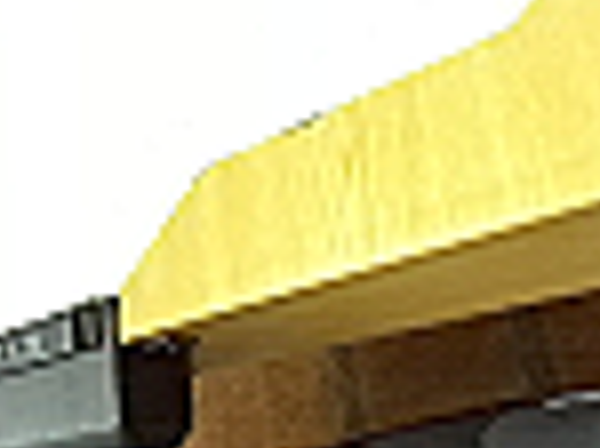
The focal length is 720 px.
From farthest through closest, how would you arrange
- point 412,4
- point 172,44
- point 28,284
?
point 28,284
point 172,44
point 412,4

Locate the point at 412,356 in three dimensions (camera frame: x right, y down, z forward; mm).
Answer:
(172, 203, 1093)

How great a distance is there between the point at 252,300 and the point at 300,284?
24 millimetres

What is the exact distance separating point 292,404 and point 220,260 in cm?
98.4

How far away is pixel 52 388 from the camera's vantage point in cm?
33.8

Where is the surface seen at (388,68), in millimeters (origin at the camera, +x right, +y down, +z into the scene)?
(32, -57, 267)

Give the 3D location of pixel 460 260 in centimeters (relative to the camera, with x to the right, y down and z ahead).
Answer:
(5.3, 1.2, 23.7)

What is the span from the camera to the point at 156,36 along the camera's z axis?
0.354m

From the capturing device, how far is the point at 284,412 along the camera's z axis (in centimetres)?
123.6

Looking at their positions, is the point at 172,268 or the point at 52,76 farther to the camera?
the point at 52,76

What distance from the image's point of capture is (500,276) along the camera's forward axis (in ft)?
0.824

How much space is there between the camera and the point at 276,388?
125.9 cm

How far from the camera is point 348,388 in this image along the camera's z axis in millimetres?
1161

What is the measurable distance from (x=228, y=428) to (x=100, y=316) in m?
1.043

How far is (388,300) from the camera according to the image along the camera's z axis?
27.5 centimetres

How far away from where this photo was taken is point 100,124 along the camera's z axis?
14.59 inches

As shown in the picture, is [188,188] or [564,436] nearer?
[188,188]

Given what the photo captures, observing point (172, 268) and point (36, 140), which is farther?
point (36, 140)

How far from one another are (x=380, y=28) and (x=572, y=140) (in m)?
0.093

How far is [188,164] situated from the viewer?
0.324 meters

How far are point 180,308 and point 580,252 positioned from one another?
6.28 inches

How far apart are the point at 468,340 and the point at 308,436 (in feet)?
1.104

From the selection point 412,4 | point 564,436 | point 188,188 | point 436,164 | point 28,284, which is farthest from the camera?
point 564,436
